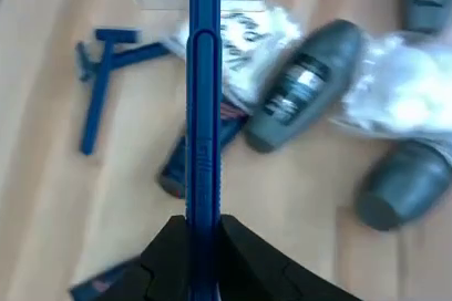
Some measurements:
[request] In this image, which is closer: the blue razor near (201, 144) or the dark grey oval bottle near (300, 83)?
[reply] Closer: the blue razor
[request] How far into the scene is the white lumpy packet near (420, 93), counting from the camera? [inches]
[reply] The depth is 9.7 inches.
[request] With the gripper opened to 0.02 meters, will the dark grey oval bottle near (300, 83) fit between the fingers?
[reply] no
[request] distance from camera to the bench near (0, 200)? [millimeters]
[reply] 276 millimeters from the camera.
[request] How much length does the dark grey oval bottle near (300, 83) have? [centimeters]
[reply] close to 11.7 centimeters
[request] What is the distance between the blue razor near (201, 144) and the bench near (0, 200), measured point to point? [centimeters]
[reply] Estimated: 22.8 centimeters.
